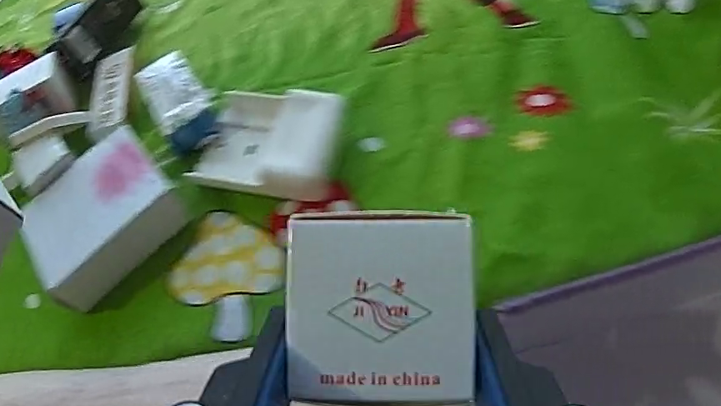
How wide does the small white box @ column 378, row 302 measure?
4.0 cm
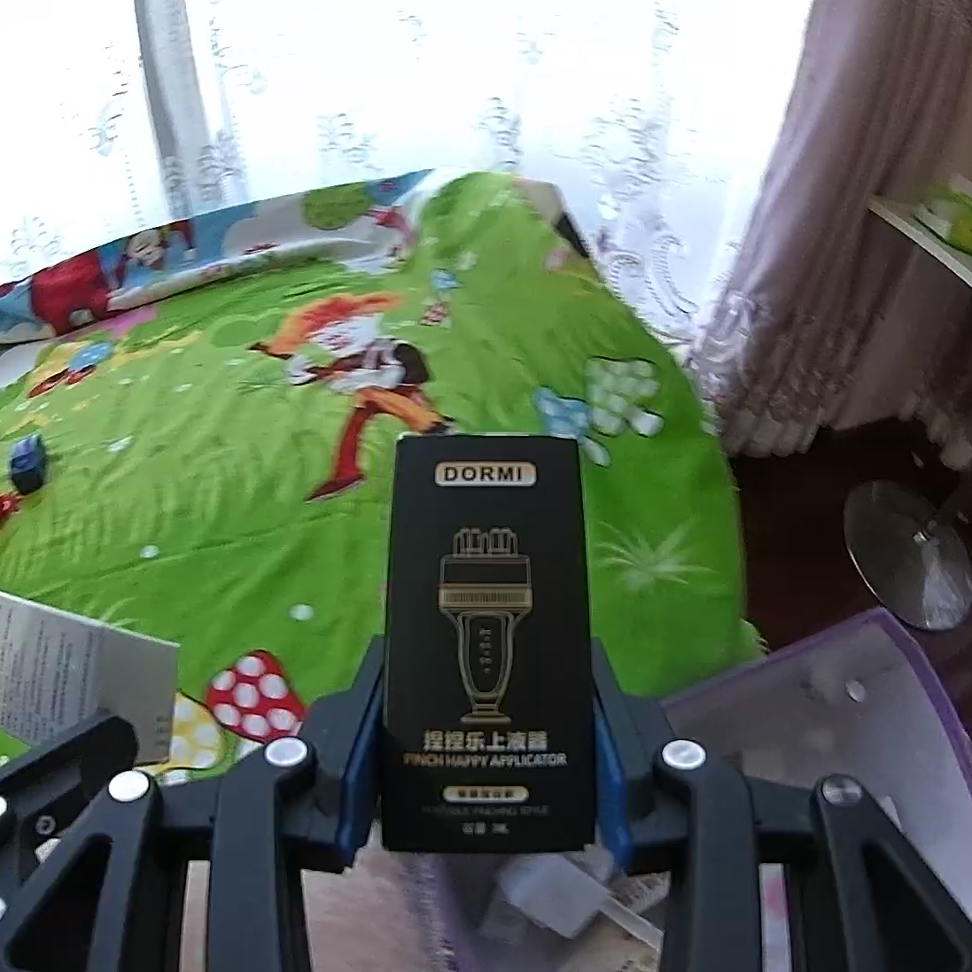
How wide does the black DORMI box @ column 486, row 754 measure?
3.7 cm
